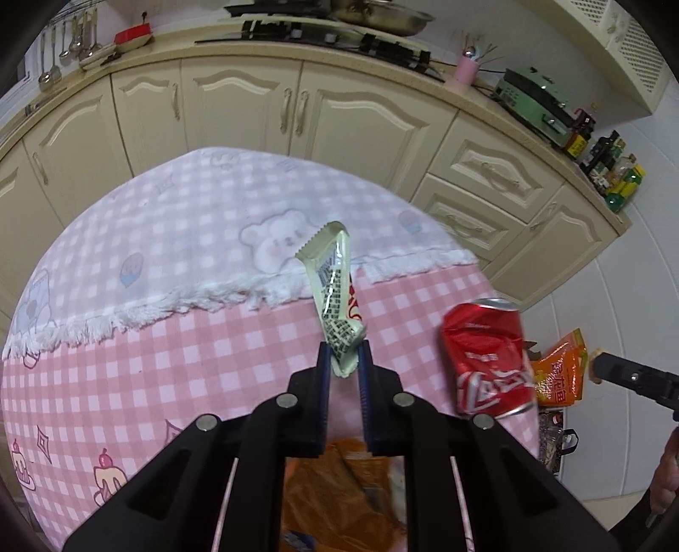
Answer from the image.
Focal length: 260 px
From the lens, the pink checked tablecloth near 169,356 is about 151 millimeters away.
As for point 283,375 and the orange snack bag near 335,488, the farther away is point 283,375.
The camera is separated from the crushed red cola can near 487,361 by 167 millimeters.
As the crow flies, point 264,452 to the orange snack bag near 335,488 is 75 millimeters.
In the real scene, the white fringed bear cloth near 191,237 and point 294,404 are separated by 189 millimeters, point to point.
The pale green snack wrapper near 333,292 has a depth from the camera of 125 millimeters.
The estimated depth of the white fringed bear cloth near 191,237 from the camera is 201 millimeters.
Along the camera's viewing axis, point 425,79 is 460 millimeters out.
